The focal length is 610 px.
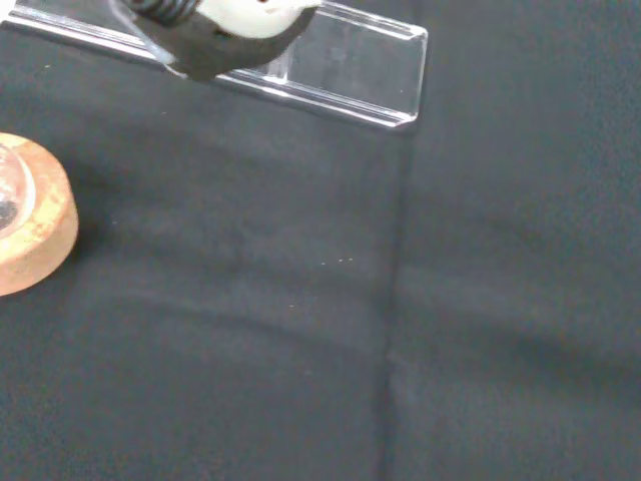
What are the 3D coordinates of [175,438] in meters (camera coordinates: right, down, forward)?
(-0.066, 0.088, 0.275)

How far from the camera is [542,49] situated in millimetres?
483

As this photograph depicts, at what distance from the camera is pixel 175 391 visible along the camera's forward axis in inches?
11.26

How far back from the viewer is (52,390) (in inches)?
10.85

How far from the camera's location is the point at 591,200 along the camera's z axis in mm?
407

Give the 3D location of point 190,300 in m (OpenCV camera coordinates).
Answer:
(-0.067, 0.030, 0.312)

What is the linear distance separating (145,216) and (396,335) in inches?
5.86

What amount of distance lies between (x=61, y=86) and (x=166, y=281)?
0.145 m

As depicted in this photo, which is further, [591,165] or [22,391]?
[591,165]

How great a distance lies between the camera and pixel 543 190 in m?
0.403

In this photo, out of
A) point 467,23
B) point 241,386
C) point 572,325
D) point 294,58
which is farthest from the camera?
point 467,23

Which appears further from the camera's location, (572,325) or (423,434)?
(572,325)

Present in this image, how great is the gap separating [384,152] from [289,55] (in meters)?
0.098

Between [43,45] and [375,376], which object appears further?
[43,45]

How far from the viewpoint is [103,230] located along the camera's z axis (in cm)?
32.3

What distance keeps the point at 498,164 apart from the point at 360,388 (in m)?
0.188

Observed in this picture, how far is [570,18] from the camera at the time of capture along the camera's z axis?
51.4 centimetres

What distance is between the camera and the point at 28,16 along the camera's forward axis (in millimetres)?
390

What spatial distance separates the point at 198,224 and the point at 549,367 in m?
0.206

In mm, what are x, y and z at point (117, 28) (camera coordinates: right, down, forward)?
(-133, -138, 399)

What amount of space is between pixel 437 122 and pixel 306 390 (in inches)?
8.34

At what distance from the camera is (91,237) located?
0.319m

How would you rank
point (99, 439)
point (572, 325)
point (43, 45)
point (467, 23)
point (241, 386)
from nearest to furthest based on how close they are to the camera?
point (99, 439)
point (241, 386)
point (572, 325)
point (43, 45)
point (467, 23)
